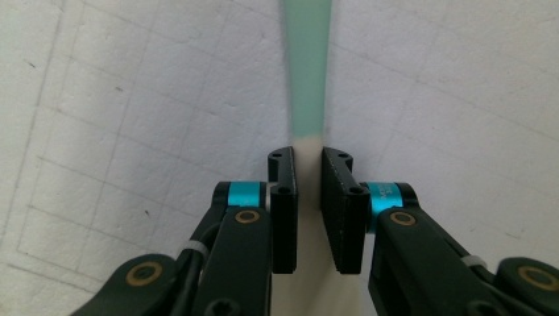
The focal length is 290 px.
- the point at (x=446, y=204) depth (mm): 110
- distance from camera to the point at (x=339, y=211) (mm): 73
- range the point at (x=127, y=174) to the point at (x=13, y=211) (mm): 47
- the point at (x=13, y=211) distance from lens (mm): 109
